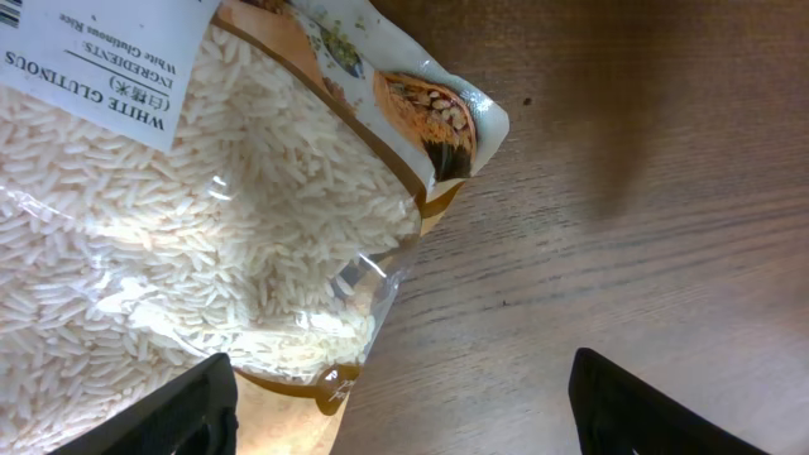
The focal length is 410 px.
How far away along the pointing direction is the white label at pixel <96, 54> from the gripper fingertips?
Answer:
9mm or so.
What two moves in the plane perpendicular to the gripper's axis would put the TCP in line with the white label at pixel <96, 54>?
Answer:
It's 55mm left and 68mm up.
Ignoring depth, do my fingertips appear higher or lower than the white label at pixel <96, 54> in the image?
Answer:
The fingertips are lower in the image.
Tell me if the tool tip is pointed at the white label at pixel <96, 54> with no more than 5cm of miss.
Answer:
Nope.
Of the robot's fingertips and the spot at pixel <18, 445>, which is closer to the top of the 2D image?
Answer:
The robot's fingertips are closer to the top edge than the spot at pixel <18, 445>.
